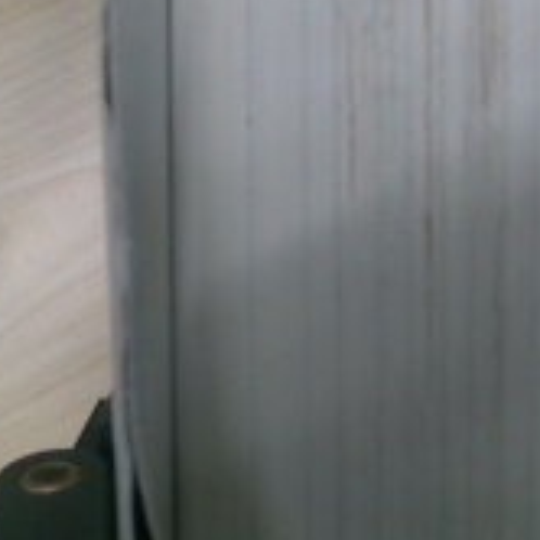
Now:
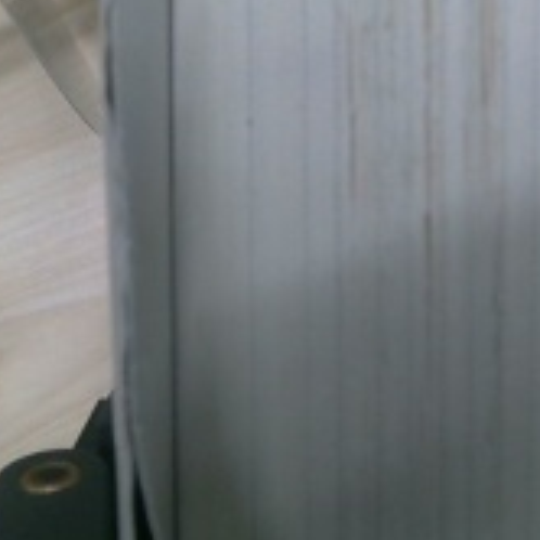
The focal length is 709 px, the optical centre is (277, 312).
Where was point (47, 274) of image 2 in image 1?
[44, 144]
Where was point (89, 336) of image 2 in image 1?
[93, 205]
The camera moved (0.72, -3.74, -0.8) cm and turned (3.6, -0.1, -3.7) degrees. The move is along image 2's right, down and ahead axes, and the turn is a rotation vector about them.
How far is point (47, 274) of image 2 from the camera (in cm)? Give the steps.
Match in image 1: (44, 144)
Lens distortion: small
Without the rotation = (44, 144) rotated by (-3.6, 0.1, 3.7) degrees = (58, 176)
Disparity in y = 176 - 274 = -98 px
Pixels from centre = 176 - 312 = -136 px
Depth = (focal length × move down - pixels from centre × move ahead) / disparity = (709 × (-3.74) - (-136) × (-0.8)) / (-98) = (-2651.66 - 108.8) / (-98) = -2760.46 / (-98) = 28.2 cm
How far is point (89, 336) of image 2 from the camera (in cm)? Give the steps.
Match in image 1: (93, 205)
Lens distortion: small
Without the rotation = (93, 205) rotated by (-3.6, 0.1, 3.7) degrees = (102, 239)
Disparity in y = 239 - 336 = -97 px
Pixels from centre = 239 - 312 = -73 px
Depth = (focal length × move down - pixels from centre × move ahead) / disparity = (709 × (-3.74) - (-73) × (-0.8)) / (-97) = (-2651.66 - 58.4) / (-97) = -2710.06 / (-97) = 27.9 cm
